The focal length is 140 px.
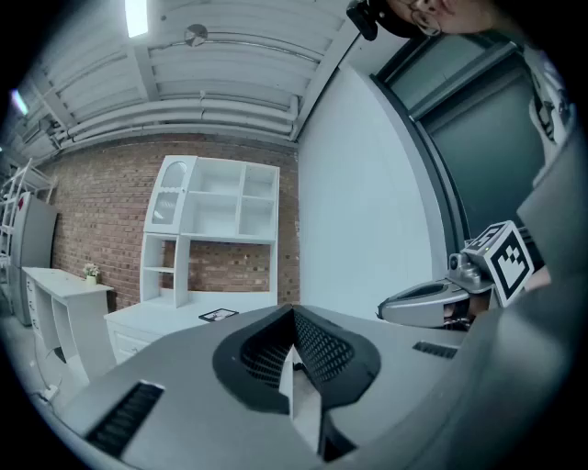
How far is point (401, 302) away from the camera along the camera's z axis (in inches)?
4.81

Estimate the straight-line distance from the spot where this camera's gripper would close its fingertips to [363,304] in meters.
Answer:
0.70

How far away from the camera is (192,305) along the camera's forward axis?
0.82 m

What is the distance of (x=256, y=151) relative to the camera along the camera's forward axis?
1.47 metres

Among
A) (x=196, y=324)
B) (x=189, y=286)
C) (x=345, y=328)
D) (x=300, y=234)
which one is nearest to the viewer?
(x=345, y=328)

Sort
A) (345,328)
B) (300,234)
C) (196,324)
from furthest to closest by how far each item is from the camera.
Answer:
(300,234) → (196,324) → (345,328)

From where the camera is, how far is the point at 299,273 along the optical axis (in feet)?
4.52

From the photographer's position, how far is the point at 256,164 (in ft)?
3.59

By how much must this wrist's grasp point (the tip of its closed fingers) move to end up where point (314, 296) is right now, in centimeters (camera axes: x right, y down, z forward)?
(16.6, 46.3, 96.7)

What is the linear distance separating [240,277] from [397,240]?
1.19m

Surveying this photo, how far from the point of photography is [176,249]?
2.541 ft

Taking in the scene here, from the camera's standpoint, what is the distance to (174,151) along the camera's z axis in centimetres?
112.3

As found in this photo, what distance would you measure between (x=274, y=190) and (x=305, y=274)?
812 mm

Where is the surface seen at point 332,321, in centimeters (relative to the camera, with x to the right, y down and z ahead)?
(2.3, 5.1, 7.2)

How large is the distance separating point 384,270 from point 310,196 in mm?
931

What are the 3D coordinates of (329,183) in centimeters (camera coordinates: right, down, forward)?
(27.1, -38.7, 99.5)

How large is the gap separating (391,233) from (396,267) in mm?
145

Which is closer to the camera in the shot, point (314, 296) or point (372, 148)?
point (372, 148)

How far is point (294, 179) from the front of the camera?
1568 millimetres

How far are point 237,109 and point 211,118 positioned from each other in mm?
292

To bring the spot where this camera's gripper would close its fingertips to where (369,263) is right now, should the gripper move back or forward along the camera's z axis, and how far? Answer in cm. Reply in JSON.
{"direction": "forward", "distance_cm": 51.7}

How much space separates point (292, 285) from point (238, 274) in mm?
535

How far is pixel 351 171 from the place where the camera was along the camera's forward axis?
773mm

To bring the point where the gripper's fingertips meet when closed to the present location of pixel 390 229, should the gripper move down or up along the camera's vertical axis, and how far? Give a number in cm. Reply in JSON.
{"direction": "up", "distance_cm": 7.2}

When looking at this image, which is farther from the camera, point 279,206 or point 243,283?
point 279,206

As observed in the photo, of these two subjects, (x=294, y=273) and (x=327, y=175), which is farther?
(x=294, y=273)

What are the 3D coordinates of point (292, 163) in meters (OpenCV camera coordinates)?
(-0.010, -0.873, 1.607)
